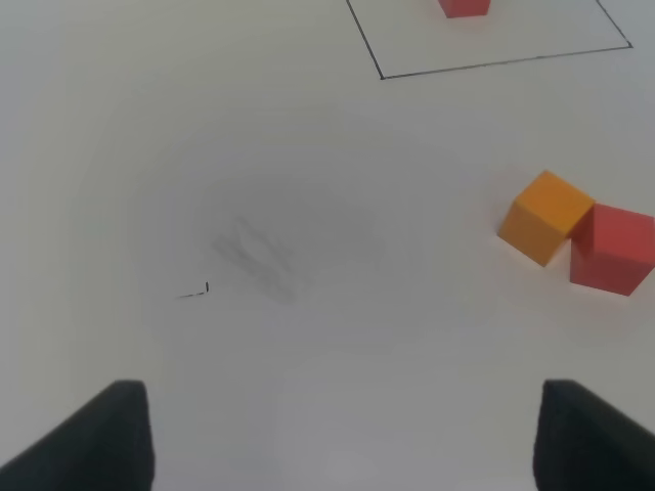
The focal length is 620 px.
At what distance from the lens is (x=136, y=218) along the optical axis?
0.416 metres

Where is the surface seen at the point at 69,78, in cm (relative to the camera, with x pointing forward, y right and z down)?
(48.6, -20.4, -13.3)

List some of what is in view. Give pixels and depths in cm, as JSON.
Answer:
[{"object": "orange cube", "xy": [547, 217], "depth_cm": 38.4}]

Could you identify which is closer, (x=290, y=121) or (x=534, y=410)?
(x=534, y=410)

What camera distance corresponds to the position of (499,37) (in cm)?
54.2

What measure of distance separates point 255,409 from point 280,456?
0.030 m

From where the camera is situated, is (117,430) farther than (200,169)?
No

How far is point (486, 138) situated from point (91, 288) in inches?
11.82

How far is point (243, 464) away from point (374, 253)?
0.156 m

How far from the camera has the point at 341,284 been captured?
0.395 m

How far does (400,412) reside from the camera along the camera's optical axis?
35.1 centimetres

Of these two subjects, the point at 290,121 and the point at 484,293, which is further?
the point at 290,121

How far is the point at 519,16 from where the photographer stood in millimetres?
560

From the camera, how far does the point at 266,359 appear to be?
0.365 m

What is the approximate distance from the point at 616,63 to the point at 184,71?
14.17 inches

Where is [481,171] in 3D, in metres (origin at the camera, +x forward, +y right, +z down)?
(0.455, 0.109, -0.057)

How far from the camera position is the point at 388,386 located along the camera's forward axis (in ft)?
1.180

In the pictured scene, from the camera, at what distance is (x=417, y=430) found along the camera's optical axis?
34.7 centimetres
